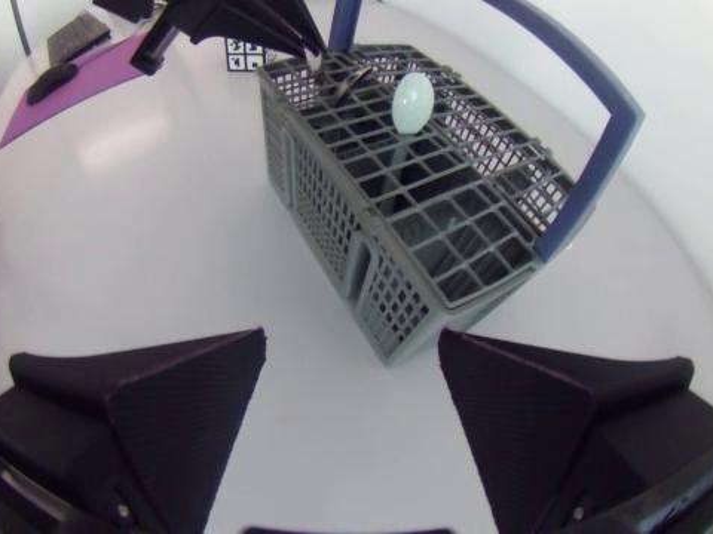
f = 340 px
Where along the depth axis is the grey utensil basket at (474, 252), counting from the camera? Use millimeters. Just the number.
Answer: 153
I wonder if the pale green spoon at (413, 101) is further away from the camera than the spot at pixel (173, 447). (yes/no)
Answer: Yes
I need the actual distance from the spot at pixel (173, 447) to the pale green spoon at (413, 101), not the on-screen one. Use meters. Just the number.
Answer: 0.181
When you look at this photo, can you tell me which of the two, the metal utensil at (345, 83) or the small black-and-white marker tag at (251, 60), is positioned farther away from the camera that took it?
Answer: small black-and-white marker tag
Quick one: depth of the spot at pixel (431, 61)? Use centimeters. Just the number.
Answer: 24.0
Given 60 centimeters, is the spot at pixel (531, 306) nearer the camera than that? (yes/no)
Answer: Yes
